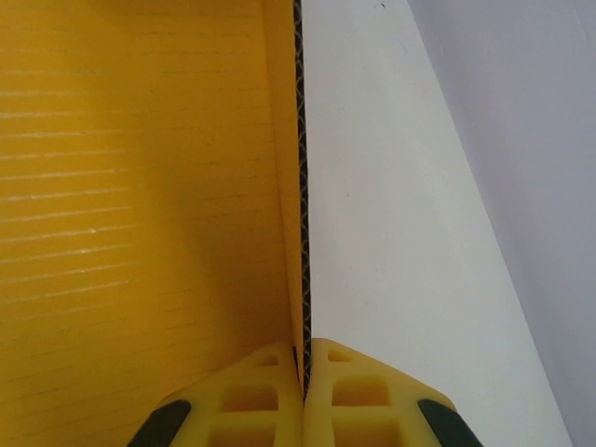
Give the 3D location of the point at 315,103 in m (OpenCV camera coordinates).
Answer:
(0.011, -0.083, 0.253)

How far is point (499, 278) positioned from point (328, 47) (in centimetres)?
30.2

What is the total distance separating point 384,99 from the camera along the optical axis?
30.8cm

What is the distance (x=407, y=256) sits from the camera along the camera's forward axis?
0.292 m

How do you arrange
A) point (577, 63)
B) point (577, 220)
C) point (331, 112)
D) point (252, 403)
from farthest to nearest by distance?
point (577, 220)
point (577, 63)
point (331, 112)
point (252, 403)

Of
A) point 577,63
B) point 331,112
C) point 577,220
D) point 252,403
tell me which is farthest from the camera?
point 577,220

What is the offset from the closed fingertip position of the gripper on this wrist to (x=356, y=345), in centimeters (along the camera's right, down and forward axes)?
(3.6, 4.5, 14.6)

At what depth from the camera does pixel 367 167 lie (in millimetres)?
279

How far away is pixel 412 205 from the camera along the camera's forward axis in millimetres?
309

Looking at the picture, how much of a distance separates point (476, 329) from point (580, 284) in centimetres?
15.4

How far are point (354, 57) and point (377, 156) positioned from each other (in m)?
0.083

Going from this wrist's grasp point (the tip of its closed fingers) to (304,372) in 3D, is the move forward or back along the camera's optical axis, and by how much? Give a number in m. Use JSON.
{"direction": "back", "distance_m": 0.021}

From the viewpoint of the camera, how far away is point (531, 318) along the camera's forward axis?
0.439 metres

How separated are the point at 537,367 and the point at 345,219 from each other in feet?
1.136

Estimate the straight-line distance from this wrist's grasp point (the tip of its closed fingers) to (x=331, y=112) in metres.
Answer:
0.207

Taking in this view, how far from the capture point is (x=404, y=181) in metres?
0.308

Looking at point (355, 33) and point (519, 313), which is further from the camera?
point (519, 313)

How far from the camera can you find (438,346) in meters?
0.299

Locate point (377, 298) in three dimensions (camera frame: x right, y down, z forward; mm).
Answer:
(56, 54, 261)

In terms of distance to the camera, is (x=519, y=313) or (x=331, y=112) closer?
(x=331, y=112)

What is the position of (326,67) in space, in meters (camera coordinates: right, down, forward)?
(0.019, -0.115, 0.268)

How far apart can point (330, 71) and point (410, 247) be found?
0.151 m

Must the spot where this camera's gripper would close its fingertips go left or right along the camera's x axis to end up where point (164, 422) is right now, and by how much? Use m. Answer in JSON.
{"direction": "left", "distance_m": 0.023}

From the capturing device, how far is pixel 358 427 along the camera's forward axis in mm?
58

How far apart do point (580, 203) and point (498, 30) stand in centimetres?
19.2

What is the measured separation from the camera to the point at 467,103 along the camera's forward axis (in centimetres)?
39.7
